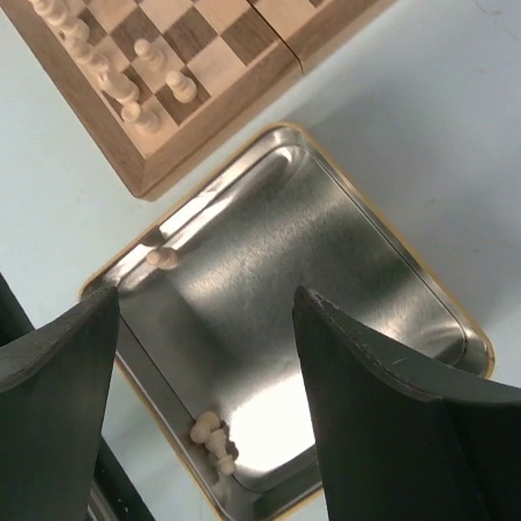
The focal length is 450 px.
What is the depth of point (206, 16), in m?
0.309
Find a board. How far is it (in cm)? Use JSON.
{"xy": [240, 29], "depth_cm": 30.2}
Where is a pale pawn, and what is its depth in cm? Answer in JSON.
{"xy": [184, 88], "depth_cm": 29.7}
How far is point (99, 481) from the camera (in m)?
0.350
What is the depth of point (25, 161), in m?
0.374
